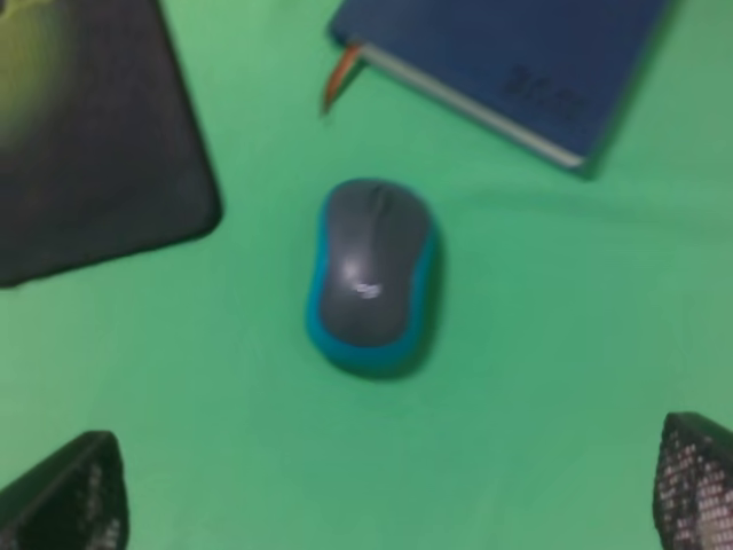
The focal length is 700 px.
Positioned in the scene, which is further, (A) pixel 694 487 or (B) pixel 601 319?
(B) pixel 601 319

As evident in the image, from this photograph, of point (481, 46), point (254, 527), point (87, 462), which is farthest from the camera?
point (481, 46)

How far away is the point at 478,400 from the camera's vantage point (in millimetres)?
350

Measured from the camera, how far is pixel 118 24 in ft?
1.277

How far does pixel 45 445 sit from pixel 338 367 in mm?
142

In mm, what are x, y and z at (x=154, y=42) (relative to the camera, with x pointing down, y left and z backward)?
(-128, 119, -388)

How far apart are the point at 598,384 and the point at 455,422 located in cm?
7.6

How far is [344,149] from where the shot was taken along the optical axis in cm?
38.2

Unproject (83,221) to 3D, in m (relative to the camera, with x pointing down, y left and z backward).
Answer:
(-0.028, 0.146, -0.358)

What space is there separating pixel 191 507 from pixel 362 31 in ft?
0.857

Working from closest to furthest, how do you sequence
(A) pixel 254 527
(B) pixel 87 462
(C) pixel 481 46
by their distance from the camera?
1. (B) pixel 87 462
2. (A) pixel 254 527
3. (C) pixel 481 46

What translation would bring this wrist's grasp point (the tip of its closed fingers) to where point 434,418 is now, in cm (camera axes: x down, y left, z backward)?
(4.1, -3.0, -22.6)

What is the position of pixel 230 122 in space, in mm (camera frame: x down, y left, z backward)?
(-84, 75, -381)

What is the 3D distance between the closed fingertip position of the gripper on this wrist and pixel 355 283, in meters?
0.202

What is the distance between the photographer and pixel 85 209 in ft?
1.180

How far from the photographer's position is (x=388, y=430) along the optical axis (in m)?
0.343

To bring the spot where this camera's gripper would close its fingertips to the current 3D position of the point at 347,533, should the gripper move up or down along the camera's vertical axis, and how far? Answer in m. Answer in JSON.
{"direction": "down", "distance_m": 0.091}

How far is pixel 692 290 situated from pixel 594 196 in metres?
0.071

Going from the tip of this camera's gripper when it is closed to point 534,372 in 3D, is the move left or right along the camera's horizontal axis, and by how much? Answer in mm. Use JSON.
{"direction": "right", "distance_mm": 81}

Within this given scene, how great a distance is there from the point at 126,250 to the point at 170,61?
110 mm

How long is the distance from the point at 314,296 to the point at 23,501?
237 mm

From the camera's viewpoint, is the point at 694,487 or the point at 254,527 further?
the point at 254,527

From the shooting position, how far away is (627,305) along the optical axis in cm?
36.9

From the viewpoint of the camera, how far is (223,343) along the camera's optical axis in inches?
13.75

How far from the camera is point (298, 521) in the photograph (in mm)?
330

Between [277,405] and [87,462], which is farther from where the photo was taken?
[277,405]

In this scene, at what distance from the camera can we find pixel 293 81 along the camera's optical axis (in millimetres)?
390
